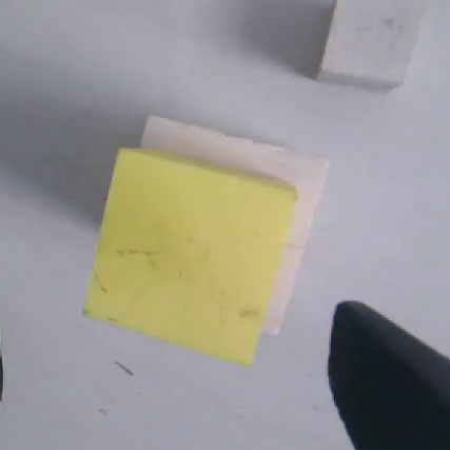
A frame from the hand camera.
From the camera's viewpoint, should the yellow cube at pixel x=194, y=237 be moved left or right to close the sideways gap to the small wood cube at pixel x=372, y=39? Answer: right
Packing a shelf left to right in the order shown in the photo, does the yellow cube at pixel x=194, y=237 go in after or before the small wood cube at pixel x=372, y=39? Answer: before
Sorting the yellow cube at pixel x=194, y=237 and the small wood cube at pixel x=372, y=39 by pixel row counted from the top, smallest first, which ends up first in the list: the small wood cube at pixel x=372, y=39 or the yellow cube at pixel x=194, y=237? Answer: the small wood cube
